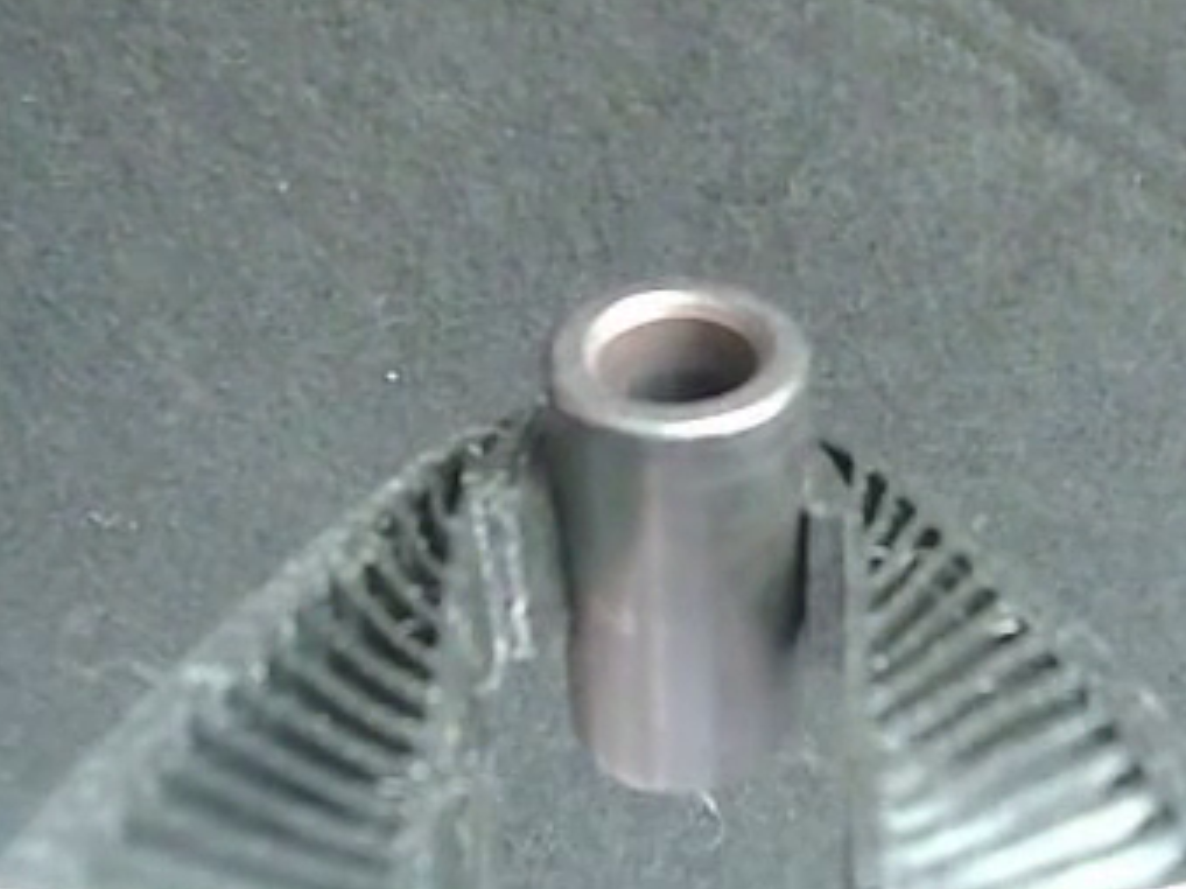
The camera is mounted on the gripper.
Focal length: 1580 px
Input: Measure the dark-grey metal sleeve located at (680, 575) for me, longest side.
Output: 41 millimeters
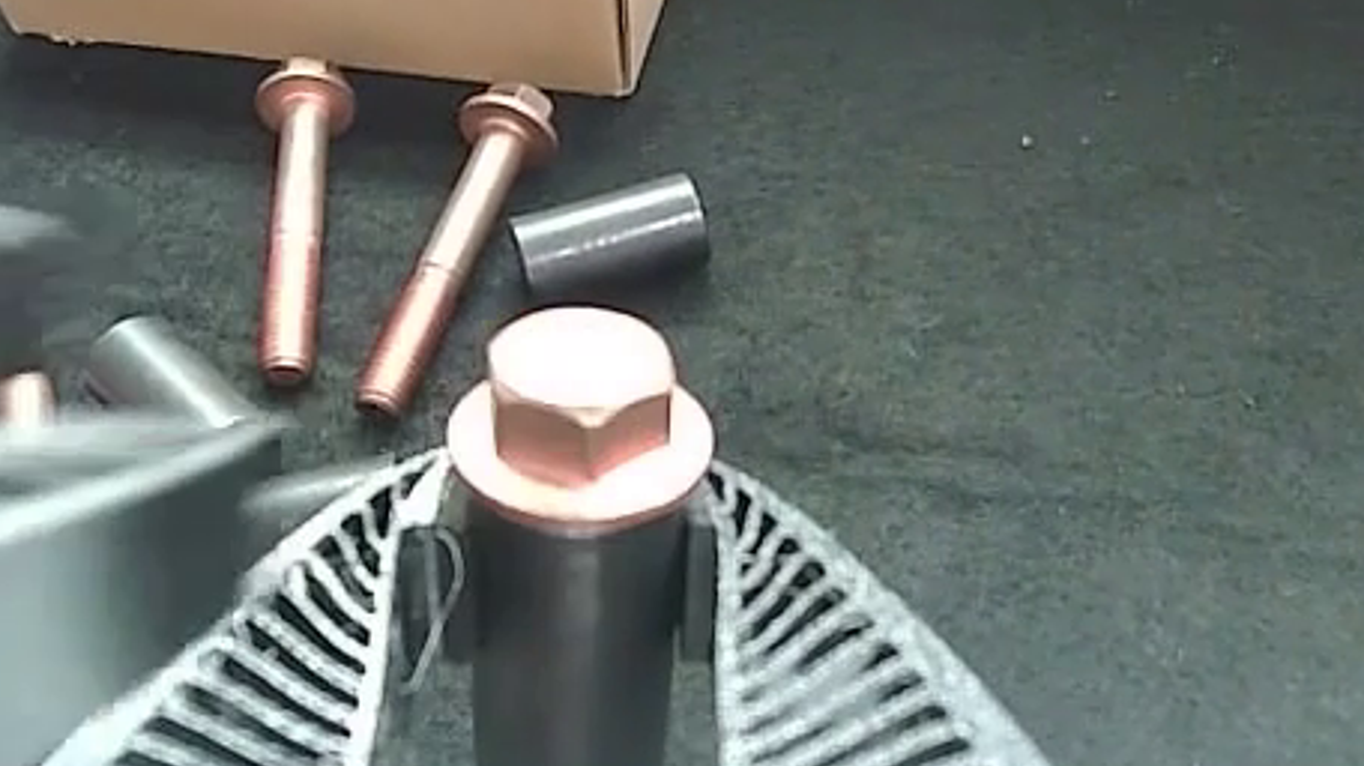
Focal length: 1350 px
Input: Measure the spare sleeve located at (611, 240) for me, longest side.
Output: 36 millimeters
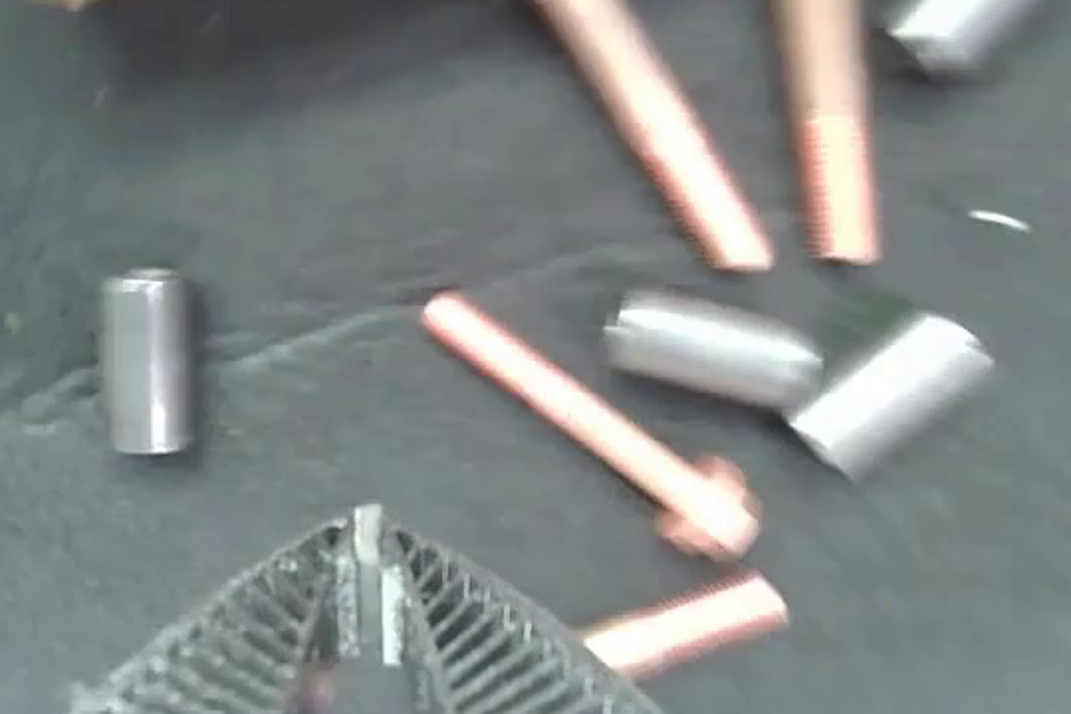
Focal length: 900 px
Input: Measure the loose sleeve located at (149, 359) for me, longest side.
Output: 36 millimeters
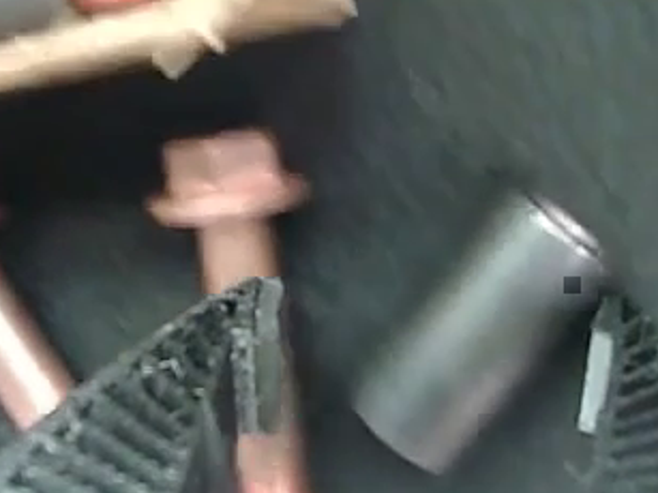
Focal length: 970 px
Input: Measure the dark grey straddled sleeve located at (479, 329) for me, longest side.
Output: 38 millimeters
